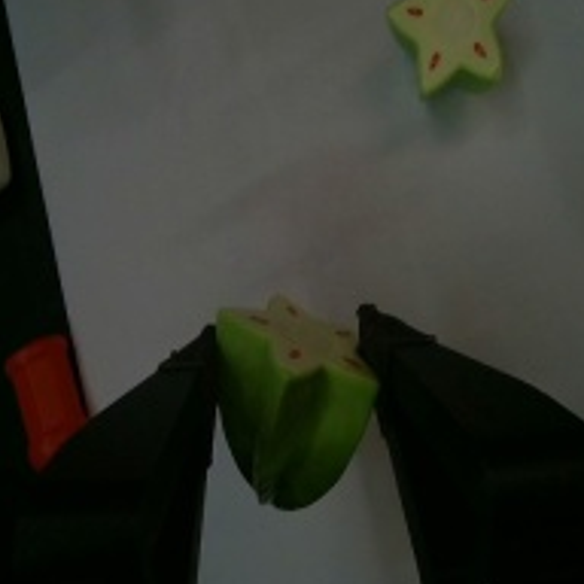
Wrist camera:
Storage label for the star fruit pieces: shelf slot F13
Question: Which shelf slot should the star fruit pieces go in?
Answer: Slot F13

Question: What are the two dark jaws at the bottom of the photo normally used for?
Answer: Gripping and picking up objects

Question: Tell me how far into the scene the point at (253, 117) sits, measured from the camera.
Answer: Roughly 21.6 cm

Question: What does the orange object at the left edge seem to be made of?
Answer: Plastic, by the look of it

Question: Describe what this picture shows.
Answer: A dark two-fingered gripper holds a green toy star fruit half above a white surface, with another star-shaped piece at the top right and an orange object at the left.

Question: nearer the camera? the surface at (521, 223) or the surface at (129, 171)
Answer: The surface at (521, 223)

